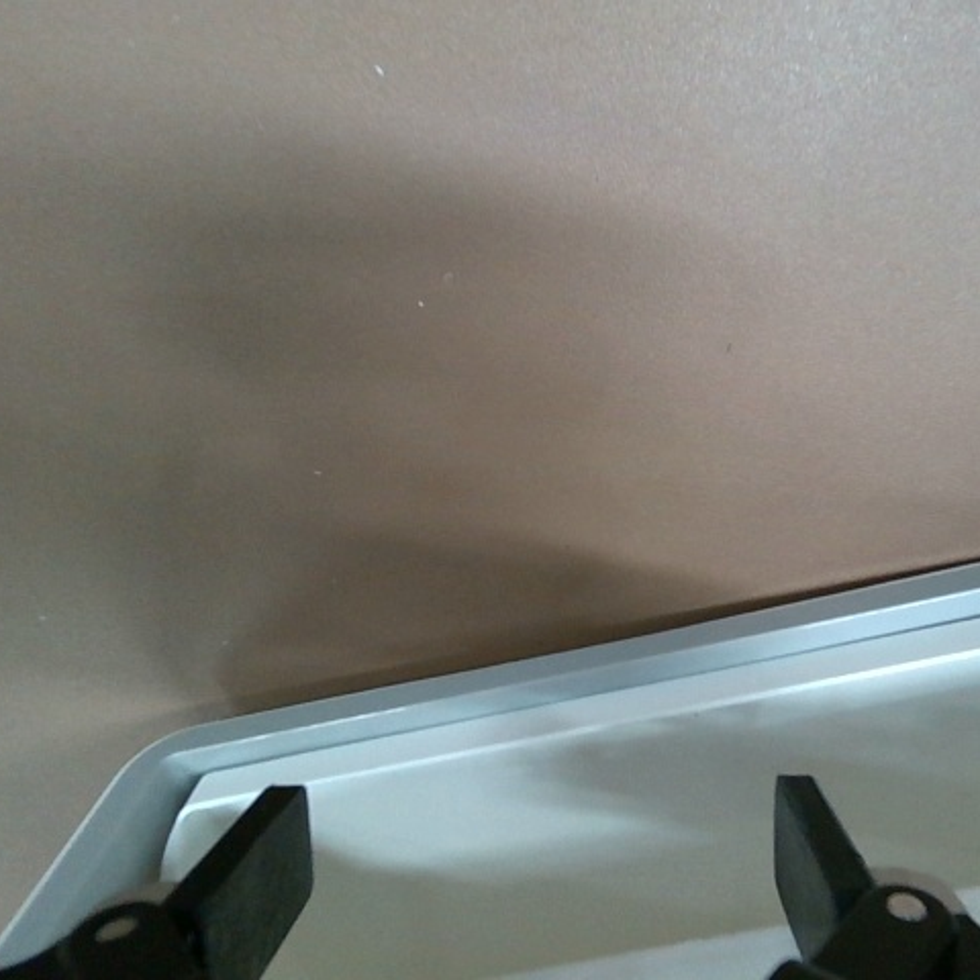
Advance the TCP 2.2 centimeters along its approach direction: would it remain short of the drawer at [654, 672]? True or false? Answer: true
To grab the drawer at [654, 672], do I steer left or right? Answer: right
